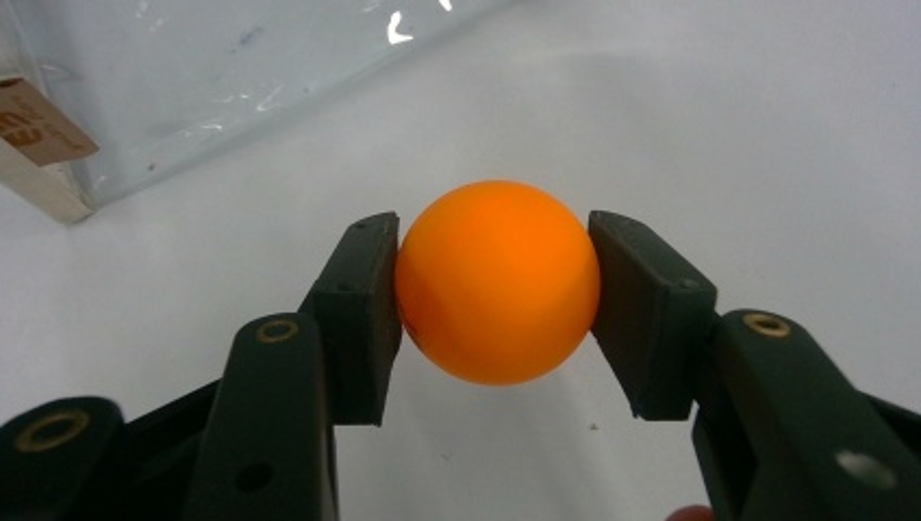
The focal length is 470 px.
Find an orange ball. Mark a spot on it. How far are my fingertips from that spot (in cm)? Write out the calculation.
Where the fingertips would meet: at (497, 287), depth ~ 11.2 cm
Orange ball: at (496, 261), depth ~ 8.7 cm
Forward = object depth - fingertip depth = 8.7 - 11.2 = -2.5 cm
Right of the fingertips ~ -0.2 cm
Down from the fingertips ~ -0.6 cm
Straight-line distance = sqrt(forward**2 + right**2 + down**2) = sqrt((-2.5)**2 + (-0.2)**2 + (-0.6)**2) = 2.6 cm
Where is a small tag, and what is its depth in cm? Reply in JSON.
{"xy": [48, 140], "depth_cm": 13.9}
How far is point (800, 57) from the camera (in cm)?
17.6
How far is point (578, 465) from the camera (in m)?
0.146
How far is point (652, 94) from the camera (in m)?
0.175
